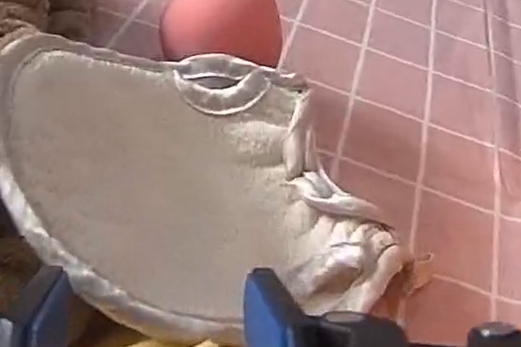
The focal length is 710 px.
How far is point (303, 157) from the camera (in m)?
0.24
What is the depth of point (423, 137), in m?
0.30
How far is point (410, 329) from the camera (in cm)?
22.6
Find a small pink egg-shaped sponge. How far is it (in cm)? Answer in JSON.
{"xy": [221, 12], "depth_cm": 27.8}
